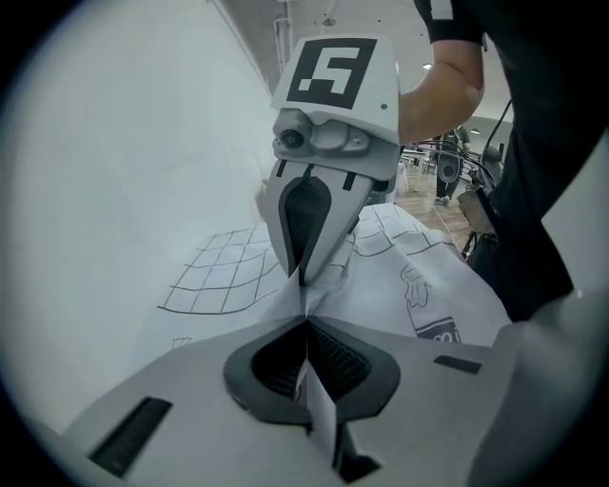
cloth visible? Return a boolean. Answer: True
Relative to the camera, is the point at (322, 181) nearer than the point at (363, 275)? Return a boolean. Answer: True
